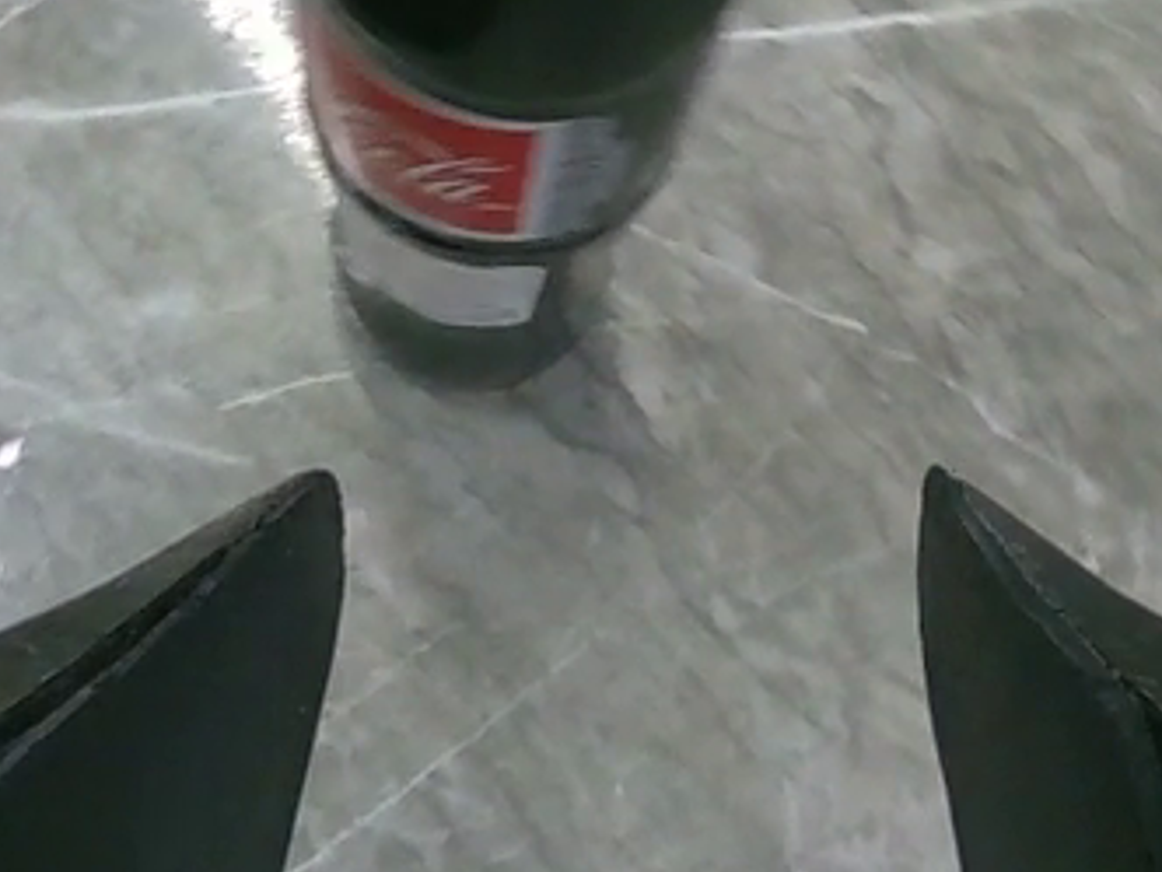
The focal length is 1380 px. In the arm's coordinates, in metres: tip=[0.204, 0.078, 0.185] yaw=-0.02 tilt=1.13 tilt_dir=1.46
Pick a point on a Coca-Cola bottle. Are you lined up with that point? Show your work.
Coca-Cola bottle: at (509, 33)
Spot straight below the gripper: (520, 608)
Offset right in the picture ≈ -0.014 m
Offset up in the picture ≈ 0.056 m
Picture right, in the arm's axes = (cos(yaw), sin(yaw)) = (cos(-0.02), sin(-0.02)) = (1.000, -0.020)
Picture up, in the arm's axes = (-sin(yaw), cos(yaw)) = (0.020, 1.000)
Move = offset right · picture right + offset up · picture up = -0.014 · (1.000, -0.020) + 0.056 · (0.020, 1.000) = (-0.013, 0.056) m
New position = tip + move = (0.204, 0.078) + (-0.013, 0.056) = (0.191, 0.134) m
Length of the move = √((-0.013)² + 0.056²) = 0.057 m
Lined up (within 0.02 m)? 0.057 ≥ 0.02, so no
